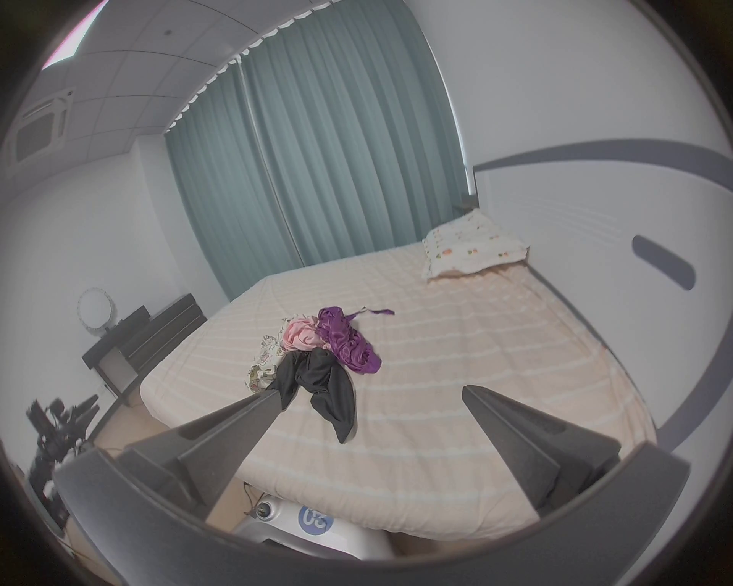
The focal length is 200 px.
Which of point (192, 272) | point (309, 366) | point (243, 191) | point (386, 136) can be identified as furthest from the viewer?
point (192, 272)

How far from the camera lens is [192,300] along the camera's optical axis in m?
2.155

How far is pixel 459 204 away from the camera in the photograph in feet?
4.722

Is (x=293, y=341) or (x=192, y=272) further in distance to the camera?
(x=192, y=272)

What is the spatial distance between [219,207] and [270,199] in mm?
818

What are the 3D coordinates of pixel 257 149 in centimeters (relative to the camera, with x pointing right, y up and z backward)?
(-106.4, 141.1, -152.6)

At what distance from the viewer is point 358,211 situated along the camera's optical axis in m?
1.676

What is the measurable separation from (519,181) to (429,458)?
2.988ft

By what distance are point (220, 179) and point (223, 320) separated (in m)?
1.739

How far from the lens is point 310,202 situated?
1.723 meters

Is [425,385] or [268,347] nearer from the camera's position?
[425,385]

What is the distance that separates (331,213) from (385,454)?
180.7cm

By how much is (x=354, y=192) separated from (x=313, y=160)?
0.483 meters

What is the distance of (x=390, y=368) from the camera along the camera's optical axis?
48.5cm

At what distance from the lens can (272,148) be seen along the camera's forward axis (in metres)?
1.506

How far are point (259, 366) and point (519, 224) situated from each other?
108.7cm

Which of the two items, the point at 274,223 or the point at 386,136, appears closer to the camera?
the point at 386,136

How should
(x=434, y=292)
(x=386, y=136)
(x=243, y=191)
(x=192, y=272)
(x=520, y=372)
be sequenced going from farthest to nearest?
1. (x=192, y=272)
2. (x=243, y=191)
3. (x=386, y=136)
4. (x=434, y=292)
5. (x=520, y=372)

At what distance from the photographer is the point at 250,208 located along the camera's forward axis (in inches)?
73.36

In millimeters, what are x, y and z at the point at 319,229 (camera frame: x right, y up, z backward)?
(-450, 616, -1842)

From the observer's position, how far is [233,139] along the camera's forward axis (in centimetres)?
149.3

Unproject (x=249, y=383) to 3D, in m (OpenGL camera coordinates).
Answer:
(-0.331, -0.257, -0.486)

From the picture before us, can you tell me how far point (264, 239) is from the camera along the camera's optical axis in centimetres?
202.0
